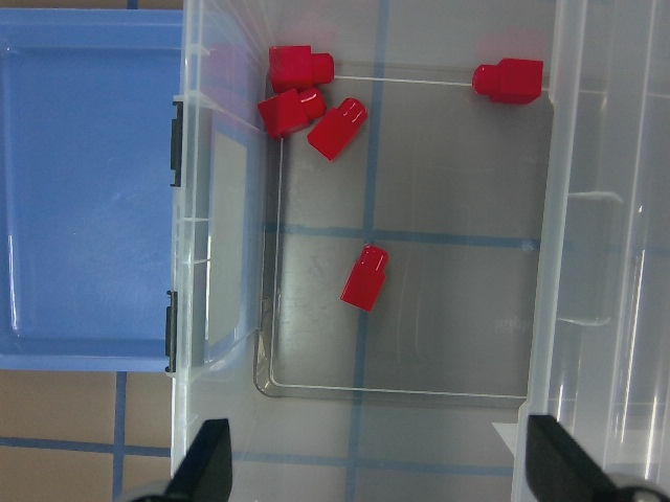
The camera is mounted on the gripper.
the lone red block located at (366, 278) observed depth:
0.447 m
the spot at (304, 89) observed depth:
0.436 m
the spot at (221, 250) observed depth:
0.352 m
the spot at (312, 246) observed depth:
0.475 m
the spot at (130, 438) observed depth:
0.493 m
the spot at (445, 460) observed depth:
0.496 m
